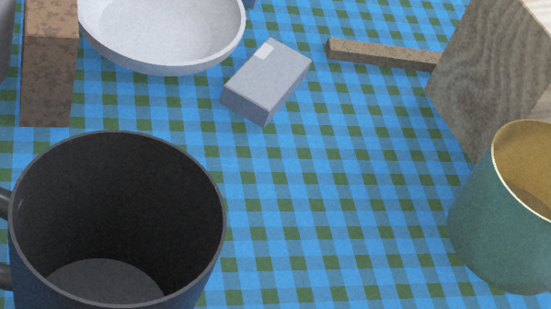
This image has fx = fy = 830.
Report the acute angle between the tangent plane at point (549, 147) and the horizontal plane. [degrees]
90°
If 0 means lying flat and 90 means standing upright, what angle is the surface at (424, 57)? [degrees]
1°
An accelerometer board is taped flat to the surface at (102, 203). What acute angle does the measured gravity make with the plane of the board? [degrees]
5°
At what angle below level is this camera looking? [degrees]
48°
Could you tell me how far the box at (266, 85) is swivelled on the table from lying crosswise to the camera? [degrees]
62°
